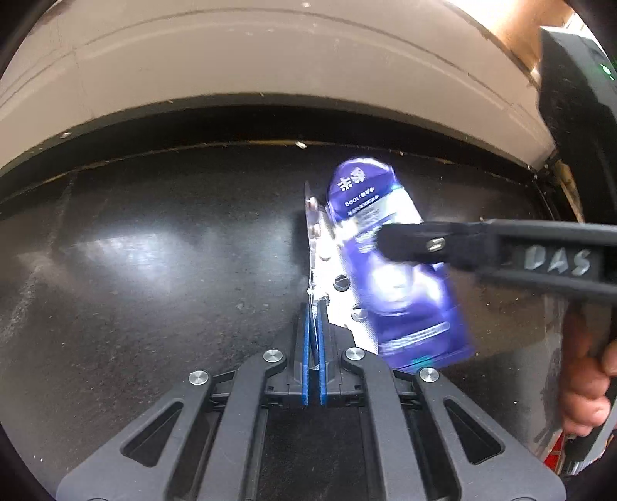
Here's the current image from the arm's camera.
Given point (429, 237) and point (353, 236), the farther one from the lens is point (353, 236).
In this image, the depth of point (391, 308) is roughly 13 cm.
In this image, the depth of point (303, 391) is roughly 7 cm.
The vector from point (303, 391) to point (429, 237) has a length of 9 cm.
